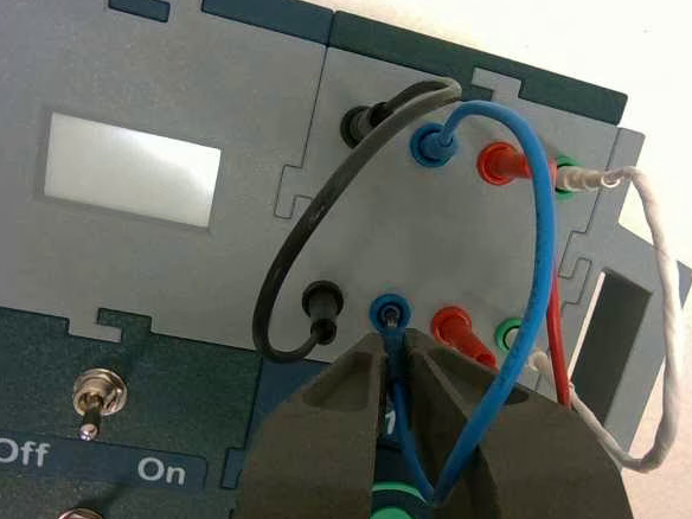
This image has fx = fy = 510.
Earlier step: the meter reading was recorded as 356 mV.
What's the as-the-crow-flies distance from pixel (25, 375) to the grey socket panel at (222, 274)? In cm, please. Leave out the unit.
7.1

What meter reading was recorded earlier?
The recorded meter reading was 356 mV.

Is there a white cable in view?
Yes, there is a white cable on the right.

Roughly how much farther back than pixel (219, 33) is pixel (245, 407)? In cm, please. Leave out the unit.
2.6

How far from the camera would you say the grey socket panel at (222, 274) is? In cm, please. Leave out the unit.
16.3

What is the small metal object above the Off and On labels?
A toggle switch

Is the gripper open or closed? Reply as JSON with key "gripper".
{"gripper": "closed"}

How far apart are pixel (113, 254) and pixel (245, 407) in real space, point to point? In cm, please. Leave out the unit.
6.6

